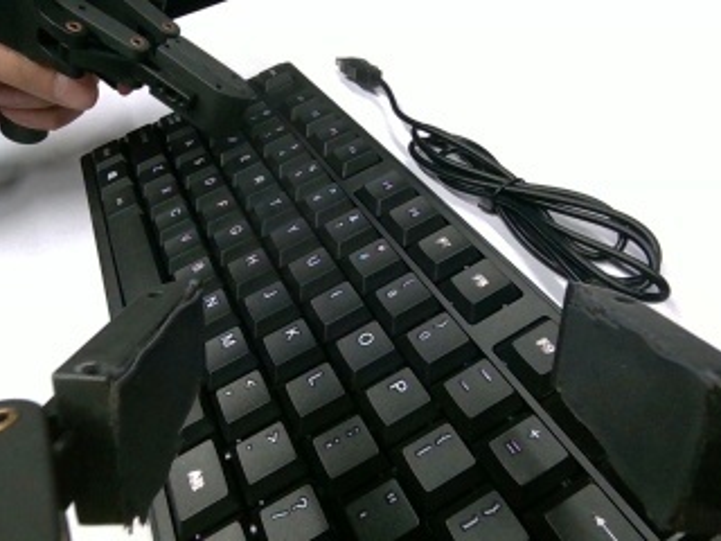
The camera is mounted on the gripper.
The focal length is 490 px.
the surface at column 483, row 519 observed depth	11cm.
the surface at column 598, row 341 camera distance	8cm.
the surface at column 368, row 50 distance from lens	31cm.
the surface at column 300, row 424 camera depth	13cm.
distance from the surface at column 598, row 341 to the surface at column 300, row 424	8cm.
